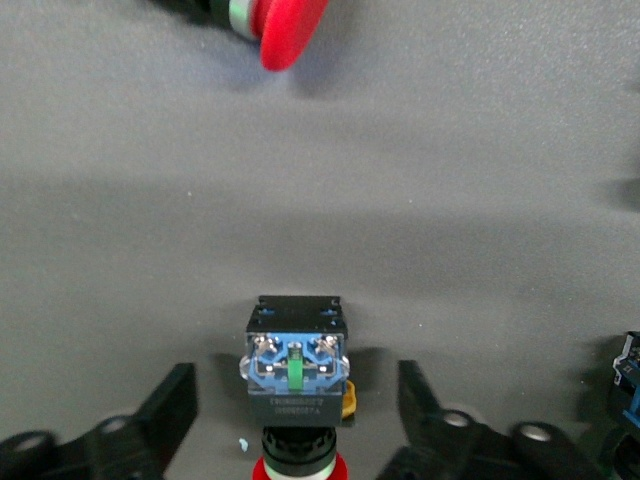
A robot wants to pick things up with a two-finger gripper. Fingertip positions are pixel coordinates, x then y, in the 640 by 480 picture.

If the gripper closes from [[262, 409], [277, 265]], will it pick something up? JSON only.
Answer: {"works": true}

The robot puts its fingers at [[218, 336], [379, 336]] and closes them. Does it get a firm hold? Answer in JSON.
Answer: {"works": true}

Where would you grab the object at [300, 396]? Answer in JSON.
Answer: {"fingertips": [[223, 343], [374, 344]]}

